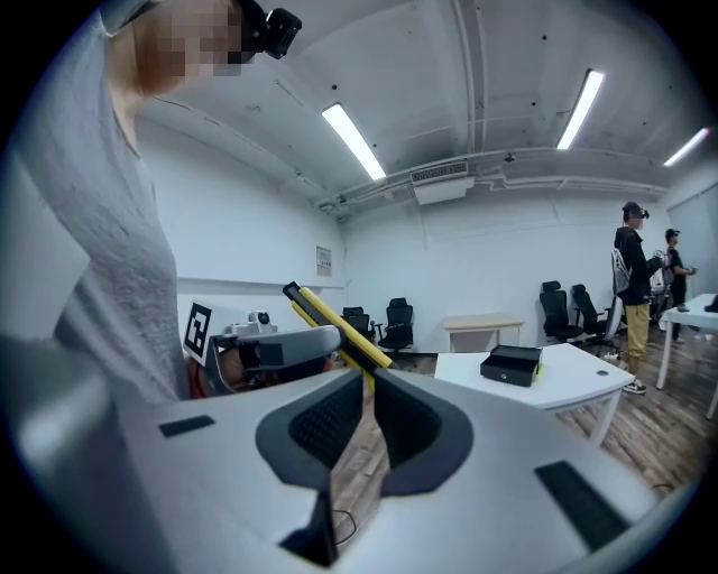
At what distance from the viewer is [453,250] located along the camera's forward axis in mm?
2619

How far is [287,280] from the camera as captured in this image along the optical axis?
7.463 ft

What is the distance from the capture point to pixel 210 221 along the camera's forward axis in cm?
137.6

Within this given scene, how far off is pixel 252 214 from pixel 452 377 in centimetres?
249.7

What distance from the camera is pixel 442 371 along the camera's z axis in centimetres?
72.4

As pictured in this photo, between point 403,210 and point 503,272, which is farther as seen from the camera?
point 403,210

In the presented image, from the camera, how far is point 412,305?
289.0 cm

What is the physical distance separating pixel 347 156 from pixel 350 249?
180.3cm

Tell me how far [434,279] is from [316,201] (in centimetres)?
246.4

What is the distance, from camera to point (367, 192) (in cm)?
269.8

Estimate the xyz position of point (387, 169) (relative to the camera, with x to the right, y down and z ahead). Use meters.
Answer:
(0.459, -1.949, 2.524)

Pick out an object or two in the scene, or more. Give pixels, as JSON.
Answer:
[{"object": "knife", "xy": [351, 334]}, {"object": "box", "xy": [512, 363]}]

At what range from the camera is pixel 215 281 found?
1.463 metres

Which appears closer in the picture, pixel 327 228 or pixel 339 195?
pixel 339 195

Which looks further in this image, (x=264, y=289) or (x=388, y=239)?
(x=388, y=239)

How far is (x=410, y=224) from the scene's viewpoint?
116.83 inches

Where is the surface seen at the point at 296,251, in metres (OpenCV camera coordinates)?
(-0.965, -0.507, 2.455)

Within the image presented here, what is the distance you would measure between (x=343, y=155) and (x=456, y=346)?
134.71 inches
